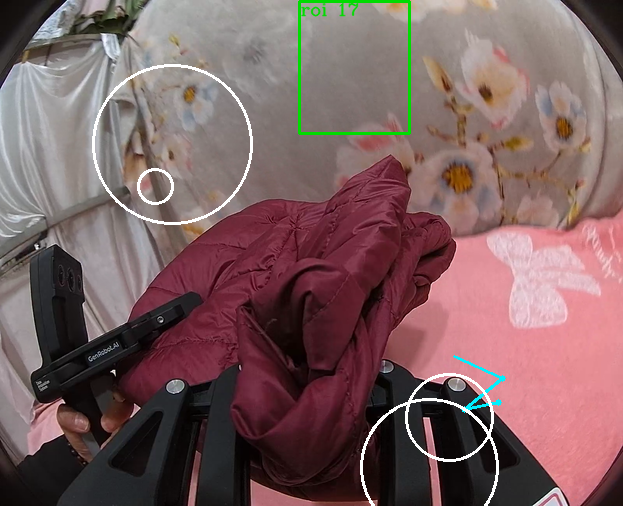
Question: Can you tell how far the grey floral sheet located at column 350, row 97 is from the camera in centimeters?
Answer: 35.4

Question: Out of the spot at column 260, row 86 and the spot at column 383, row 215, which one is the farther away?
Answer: spot at column 260, row 86

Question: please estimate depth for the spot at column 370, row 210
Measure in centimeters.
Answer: 11.2

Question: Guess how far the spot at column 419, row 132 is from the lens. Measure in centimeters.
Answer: 36.3

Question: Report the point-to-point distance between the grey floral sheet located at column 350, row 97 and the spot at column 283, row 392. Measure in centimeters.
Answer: 44.6

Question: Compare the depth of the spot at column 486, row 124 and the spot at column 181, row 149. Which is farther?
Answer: spot at column 181, row 149

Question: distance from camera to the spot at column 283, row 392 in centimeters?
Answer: 6.8

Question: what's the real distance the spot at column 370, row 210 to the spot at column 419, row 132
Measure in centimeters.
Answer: 36.8

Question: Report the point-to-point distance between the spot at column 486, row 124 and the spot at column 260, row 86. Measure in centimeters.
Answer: 44.8

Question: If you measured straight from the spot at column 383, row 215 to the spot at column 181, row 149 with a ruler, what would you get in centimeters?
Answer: 66.3

